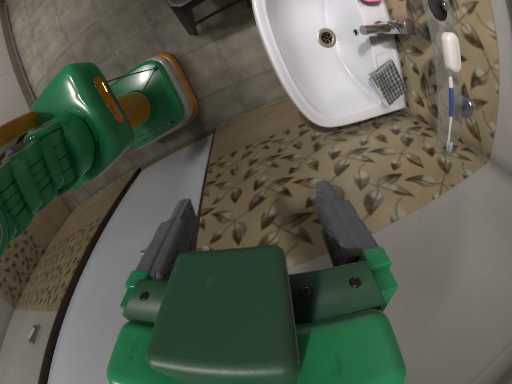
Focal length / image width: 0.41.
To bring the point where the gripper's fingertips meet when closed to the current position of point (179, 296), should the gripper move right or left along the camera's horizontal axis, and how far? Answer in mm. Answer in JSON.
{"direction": "left", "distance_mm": 17}

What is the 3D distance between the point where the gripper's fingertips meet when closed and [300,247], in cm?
22.4

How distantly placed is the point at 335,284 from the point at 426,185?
0.41 metres

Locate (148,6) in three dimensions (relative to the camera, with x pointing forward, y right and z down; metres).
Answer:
(0.763, -0.638, -1.101)

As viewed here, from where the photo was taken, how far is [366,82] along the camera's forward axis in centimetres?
54.3

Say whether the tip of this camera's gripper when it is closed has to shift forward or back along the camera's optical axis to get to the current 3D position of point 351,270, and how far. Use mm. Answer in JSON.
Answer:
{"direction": "back", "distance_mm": 92}

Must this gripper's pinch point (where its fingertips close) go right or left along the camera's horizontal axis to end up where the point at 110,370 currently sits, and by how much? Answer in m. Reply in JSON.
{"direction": "left", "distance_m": 0.046}

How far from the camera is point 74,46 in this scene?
0.76 metres

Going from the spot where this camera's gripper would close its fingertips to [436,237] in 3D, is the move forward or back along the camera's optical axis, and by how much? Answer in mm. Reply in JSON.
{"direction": "forward", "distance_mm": 82}

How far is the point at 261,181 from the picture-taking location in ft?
1.84

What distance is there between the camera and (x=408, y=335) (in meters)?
0.16

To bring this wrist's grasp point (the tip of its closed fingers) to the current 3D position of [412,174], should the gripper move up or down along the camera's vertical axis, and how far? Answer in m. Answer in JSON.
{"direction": "up", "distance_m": 0.048}

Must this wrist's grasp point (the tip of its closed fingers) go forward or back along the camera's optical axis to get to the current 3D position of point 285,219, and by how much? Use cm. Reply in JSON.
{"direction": "forward", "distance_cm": 25.9}

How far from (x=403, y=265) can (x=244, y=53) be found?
1.25 metres

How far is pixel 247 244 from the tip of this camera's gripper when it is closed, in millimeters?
261

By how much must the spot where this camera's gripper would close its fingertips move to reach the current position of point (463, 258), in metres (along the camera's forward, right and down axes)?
(0.031, 0.313, 0.090)

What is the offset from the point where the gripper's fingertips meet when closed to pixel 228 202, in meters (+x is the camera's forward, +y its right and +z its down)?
(0.385, -0.071, 0.017)

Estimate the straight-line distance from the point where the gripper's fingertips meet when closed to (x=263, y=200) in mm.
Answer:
336

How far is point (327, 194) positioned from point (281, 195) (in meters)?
0.35

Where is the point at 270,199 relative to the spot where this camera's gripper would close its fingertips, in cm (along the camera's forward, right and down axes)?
(32.8, 3.5, 0.7)
